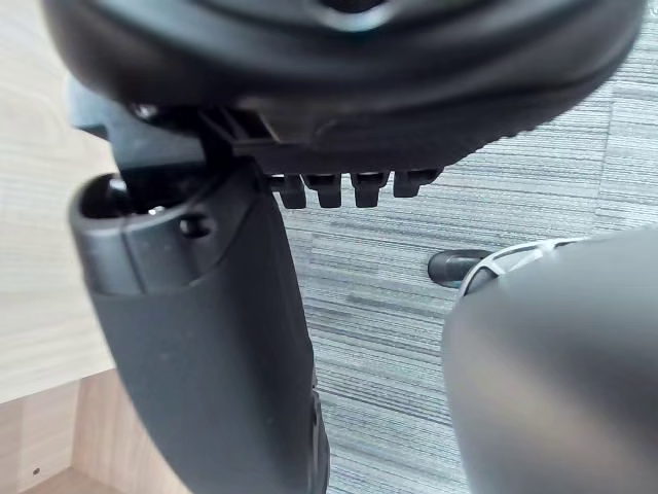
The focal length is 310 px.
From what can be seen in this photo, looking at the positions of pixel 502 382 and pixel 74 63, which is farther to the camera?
pixel 502 382

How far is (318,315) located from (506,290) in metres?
0.510

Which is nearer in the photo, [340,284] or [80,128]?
[80,128]

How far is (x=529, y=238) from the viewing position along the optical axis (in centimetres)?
53.9

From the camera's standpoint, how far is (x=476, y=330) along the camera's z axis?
13.9 centimetres

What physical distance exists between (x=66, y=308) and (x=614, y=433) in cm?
37.3

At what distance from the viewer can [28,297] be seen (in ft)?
0.813

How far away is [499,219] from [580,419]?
513mm

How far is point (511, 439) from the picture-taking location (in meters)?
0.111

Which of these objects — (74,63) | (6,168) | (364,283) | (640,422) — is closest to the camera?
(74,63)

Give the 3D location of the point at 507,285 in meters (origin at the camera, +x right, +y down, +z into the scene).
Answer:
(0.081, 0.016, 0.147)

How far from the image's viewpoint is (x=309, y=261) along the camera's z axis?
0.638 metres

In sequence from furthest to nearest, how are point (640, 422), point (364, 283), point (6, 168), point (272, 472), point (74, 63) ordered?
point (364, 283)
point (6, 168)
point (640, 422)
point (272, 472)
point (74, 63)

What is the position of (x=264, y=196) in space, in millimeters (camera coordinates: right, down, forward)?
(-14, -11, 63)

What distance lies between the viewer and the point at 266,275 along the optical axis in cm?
6.1

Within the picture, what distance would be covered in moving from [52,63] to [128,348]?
14.22 inches

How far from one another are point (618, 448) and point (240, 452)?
110mm

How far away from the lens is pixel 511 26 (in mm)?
43

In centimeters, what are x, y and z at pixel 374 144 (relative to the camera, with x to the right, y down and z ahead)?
(0.8, -2.2, 6.4)

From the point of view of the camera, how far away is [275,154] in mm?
66

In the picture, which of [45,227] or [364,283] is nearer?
[45,227]

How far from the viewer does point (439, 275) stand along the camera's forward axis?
0.558 meters
